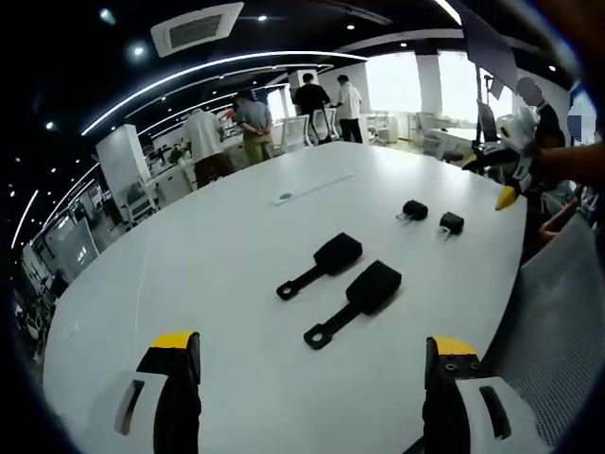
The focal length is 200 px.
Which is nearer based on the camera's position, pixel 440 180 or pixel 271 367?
pixel 271 367

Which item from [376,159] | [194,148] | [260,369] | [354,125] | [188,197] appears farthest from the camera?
[354,125]

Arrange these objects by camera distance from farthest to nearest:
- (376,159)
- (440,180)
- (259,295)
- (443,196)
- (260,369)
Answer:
(376,159), (440,180), (443,196), (259,295), (260,369)

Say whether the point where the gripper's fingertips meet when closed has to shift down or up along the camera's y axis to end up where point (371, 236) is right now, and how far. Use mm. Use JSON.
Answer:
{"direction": "up", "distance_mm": 66}

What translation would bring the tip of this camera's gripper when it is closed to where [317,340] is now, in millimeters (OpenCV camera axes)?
(3, 73, 124)

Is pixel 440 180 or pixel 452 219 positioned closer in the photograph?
pixel 452 219

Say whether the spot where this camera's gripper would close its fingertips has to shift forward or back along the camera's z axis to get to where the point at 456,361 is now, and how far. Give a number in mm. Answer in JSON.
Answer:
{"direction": "back", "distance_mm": 56}

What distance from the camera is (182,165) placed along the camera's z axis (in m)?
2.336

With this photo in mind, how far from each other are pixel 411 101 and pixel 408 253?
467.9cm

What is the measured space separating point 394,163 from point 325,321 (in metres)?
0.689

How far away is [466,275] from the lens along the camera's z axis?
0.869 feet

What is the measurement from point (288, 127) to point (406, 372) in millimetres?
2513

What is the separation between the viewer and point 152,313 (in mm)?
312

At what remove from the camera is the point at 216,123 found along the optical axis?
6.932 ft

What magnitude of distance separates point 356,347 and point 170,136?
20.972ft

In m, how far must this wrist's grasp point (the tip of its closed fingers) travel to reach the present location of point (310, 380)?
0.141

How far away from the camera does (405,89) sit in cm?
315.0

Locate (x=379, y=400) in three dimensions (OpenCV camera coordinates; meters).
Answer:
(0.077, 0.182, 0.165)

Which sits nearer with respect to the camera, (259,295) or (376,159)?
(259,295)

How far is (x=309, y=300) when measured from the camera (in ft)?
0.982

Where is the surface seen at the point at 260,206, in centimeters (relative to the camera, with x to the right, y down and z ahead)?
(-15.6, -10.3, 58.8)

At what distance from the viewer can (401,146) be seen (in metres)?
3.538

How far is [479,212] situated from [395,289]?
1.202 feet

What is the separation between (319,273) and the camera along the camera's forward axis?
1.078 feet

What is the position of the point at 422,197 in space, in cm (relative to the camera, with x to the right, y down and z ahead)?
(29.9, -11.8, 47.9)

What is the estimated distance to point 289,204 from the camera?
21.93 inches

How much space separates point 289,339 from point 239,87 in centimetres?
724.5
